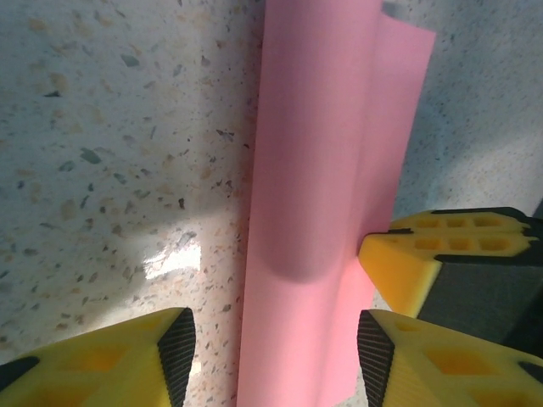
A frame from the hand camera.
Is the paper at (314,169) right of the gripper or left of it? right
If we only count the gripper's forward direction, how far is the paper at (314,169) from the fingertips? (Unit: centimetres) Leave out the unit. 2.6
